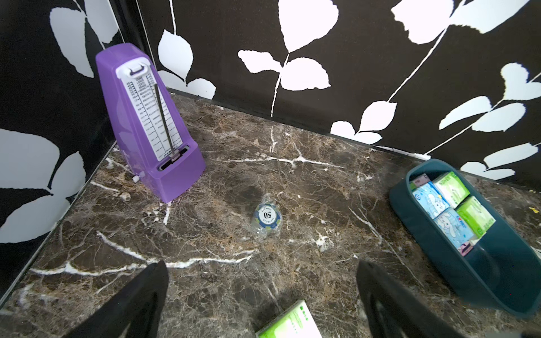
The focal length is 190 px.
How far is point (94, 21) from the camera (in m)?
0.296
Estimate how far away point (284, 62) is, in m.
0.380
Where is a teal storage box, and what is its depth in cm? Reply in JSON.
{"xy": [482, 263], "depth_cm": 37.8}
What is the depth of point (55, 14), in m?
0.243
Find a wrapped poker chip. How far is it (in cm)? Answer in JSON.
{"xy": [266, 216], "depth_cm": 28.4}
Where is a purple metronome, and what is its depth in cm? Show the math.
Location: (146, 117)
Endpoints: (105, 49), (183, 192)
Apparent span = sqrt((183 - 105)^2 + (192 - 49)^2) = 163 px
Actual span ≈ 20.3 cm
Distance from the camera = focal length * actual span / apparent span = 190 * 20.3 / 163 = 23.7 cm
